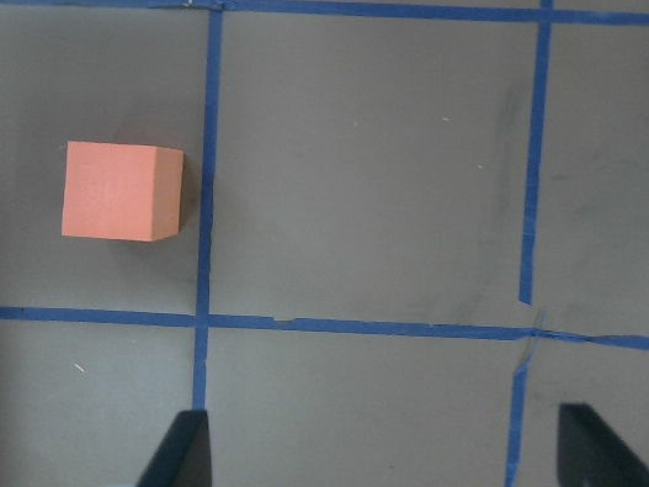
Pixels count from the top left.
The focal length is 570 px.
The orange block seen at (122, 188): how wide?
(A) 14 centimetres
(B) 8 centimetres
B
